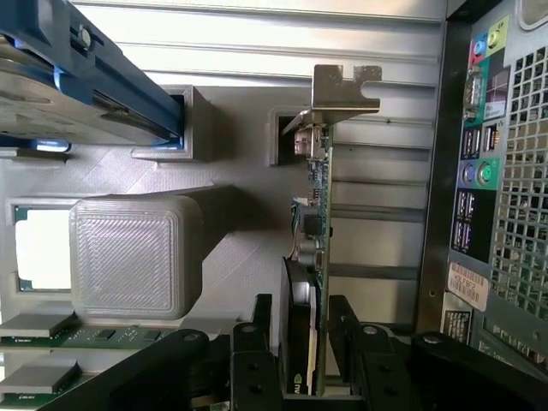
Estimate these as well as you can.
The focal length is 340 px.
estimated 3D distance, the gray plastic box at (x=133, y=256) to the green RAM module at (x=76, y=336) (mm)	177
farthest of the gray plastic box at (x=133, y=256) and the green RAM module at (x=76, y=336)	green RAM module
